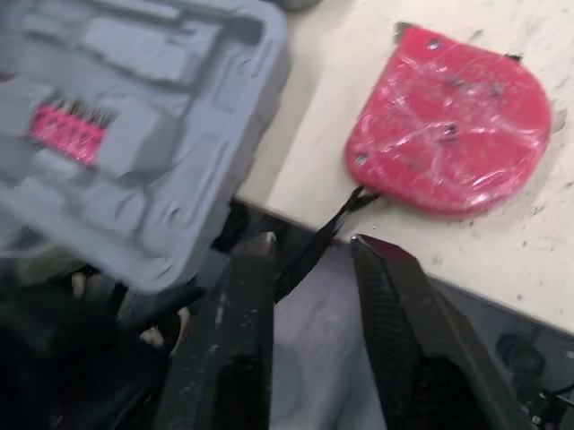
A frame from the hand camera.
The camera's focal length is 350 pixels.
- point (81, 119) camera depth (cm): 16
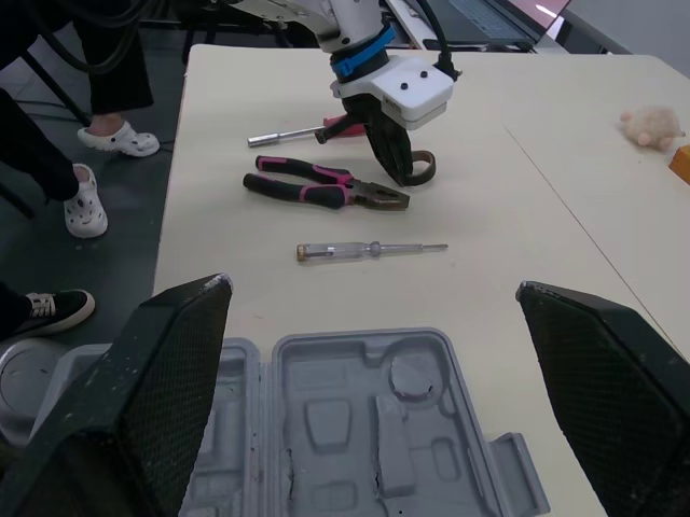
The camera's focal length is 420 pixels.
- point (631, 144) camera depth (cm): 53
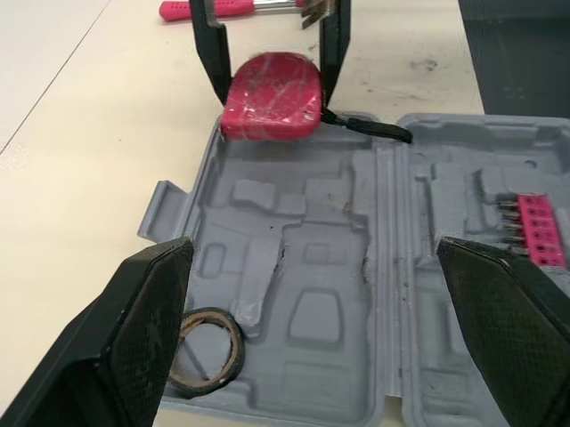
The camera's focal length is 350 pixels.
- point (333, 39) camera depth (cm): 19
